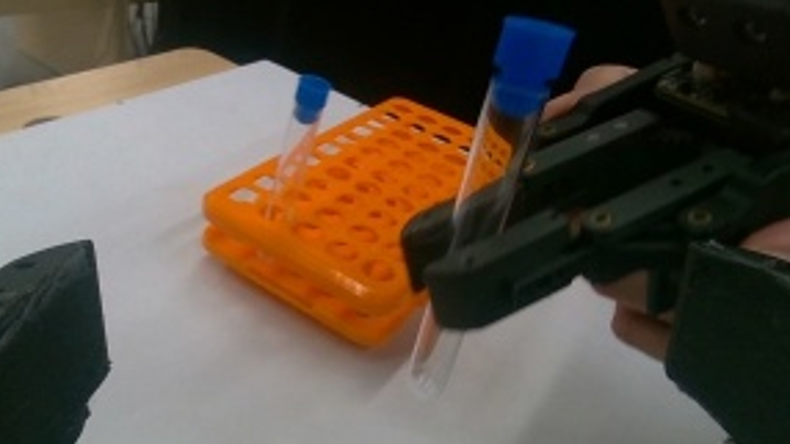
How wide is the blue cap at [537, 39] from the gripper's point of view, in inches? That'd be about 0.6 in.
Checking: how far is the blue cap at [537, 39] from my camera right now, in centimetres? About 13.4 cm.
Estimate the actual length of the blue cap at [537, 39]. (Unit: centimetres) close to 2.1 cm
